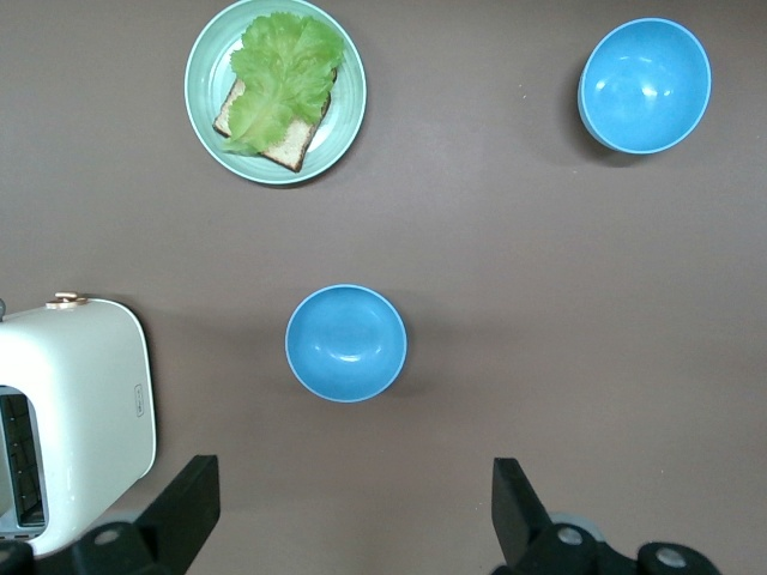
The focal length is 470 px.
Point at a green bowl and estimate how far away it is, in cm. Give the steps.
Position in the image: (209, 78)
Edge pixels: (185, 92), (366, 92)
Apparent size = 366 - 185 = 181 px
True size ≈ 19.9 cm
Distance from the camera = focal length * true size / apparent size = 470 * 19.9 / 181 = 51.7 cm
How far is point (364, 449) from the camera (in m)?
0.587
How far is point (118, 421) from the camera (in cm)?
49.2
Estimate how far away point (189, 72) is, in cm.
50.4
